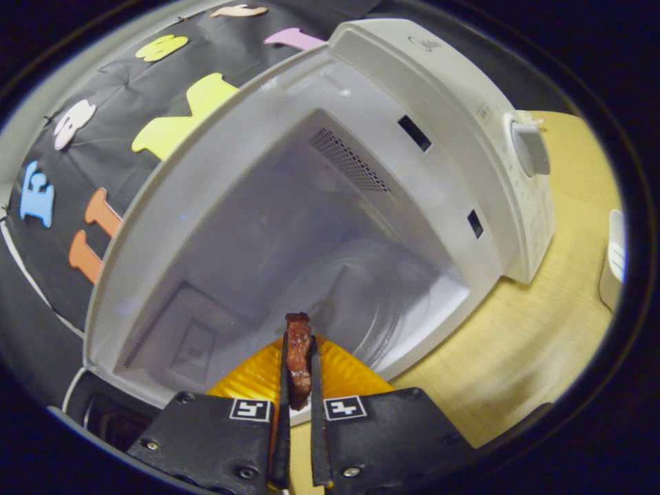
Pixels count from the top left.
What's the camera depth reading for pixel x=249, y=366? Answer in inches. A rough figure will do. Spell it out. Three inches
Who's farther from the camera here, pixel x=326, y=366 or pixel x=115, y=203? Pixel x=115, y=203
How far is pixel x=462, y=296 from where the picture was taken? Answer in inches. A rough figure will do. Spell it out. Seven inches
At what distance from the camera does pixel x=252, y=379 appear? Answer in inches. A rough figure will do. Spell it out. Three inches
